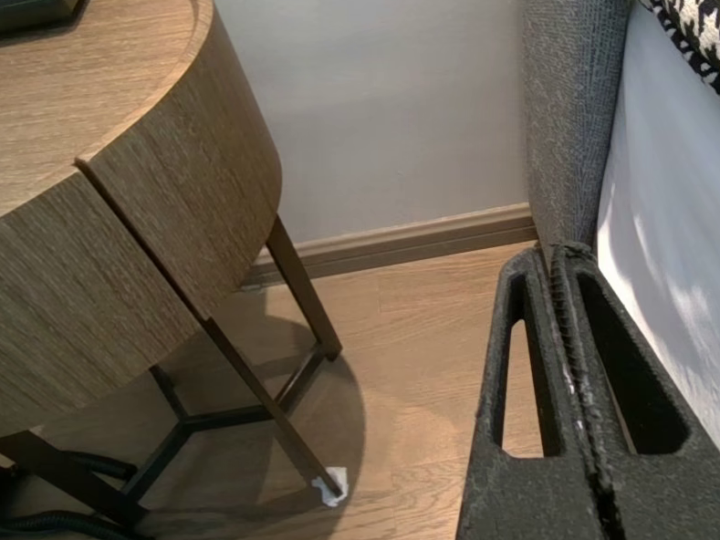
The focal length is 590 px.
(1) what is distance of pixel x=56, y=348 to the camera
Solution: 39.1 cm
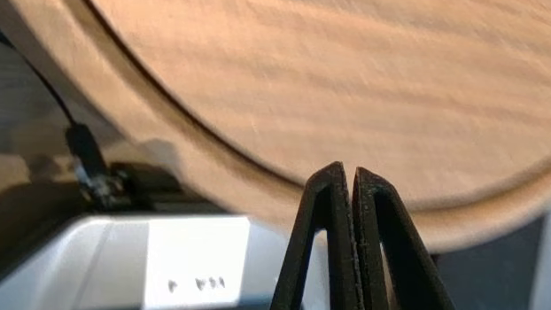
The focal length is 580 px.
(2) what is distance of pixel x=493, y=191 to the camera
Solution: 27.7 cm
